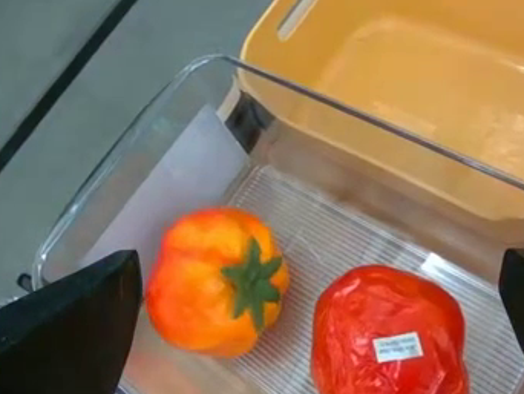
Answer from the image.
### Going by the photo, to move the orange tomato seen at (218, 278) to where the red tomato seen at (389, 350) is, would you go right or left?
right

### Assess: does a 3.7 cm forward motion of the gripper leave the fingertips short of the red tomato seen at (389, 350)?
yes

